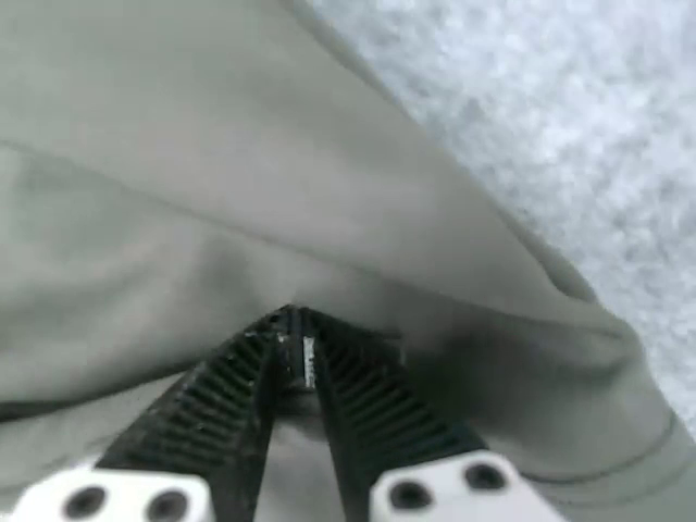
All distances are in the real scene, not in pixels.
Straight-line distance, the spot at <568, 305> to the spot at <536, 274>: 11 mm.
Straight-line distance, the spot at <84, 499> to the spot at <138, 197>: 63 mm.
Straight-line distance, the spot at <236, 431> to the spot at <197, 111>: 65 mm.
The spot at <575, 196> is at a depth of 116 mm.
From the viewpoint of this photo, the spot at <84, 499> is 73 mm away.
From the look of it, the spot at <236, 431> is 89 mm from the camera.
